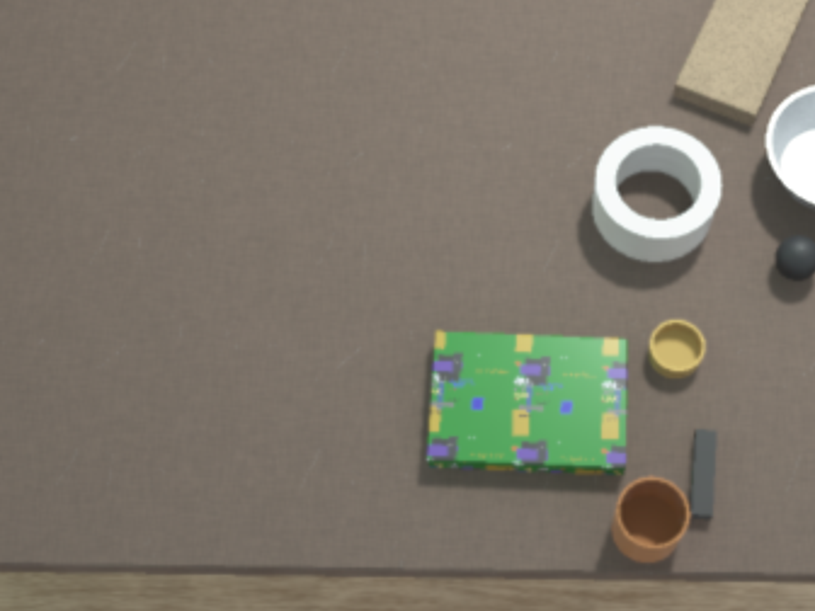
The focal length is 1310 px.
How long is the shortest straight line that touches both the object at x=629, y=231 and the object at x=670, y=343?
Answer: 7 centimeters
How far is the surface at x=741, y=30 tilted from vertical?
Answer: 90 deg
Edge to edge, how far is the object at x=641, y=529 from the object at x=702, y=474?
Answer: 1 centimeter
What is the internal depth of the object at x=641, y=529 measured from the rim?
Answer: 5 centimeters
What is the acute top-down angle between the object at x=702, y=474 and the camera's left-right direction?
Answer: 82 deg
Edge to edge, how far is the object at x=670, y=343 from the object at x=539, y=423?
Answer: 2 centimeters
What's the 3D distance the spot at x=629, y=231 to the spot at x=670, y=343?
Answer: 10 centimeters
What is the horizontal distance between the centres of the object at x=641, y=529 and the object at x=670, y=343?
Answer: 16 centimeters
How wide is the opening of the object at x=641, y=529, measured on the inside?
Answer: 5 centimeters
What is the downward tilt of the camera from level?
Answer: 66 deg
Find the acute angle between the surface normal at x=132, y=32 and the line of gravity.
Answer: 0 deg
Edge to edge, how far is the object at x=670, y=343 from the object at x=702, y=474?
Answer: 5 centimeters
